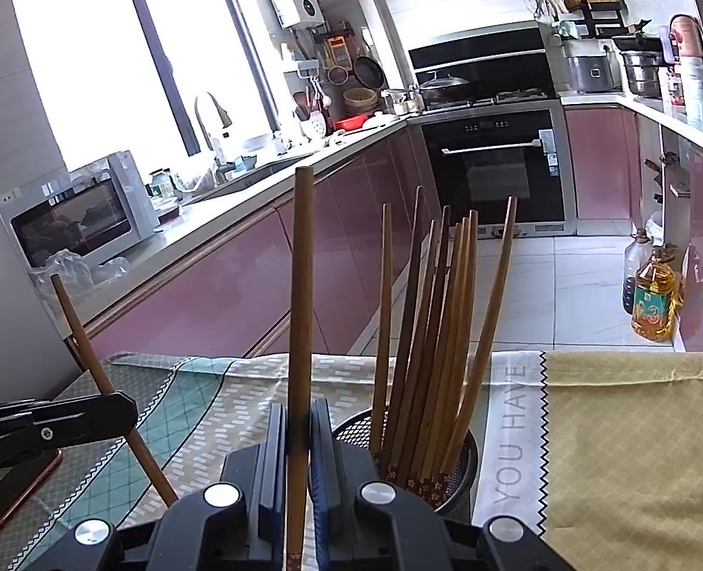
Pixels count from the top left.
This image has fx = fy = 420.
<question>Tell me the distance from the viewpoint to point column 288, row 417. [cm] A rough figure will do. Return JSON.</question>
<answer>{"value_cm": 11}</answer>
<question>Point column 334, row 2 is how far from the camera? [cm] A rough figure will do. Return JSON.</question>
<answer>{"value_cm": 234}</answer>
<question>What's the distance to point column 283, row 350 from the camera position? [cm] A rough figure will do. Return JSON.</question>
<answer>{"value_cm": 119}</answer>
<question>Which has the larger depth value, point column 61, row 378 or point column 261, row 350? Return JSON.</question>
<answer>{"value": "point column 261, row 350"}</answer>
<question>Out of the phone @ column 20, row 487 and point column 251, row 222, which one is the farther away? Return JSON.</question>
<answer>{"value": "point column 251, row 222"}</answer>
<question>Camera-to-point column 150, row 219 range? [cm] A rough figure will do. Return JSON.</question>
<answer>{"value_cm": 100}</answer>
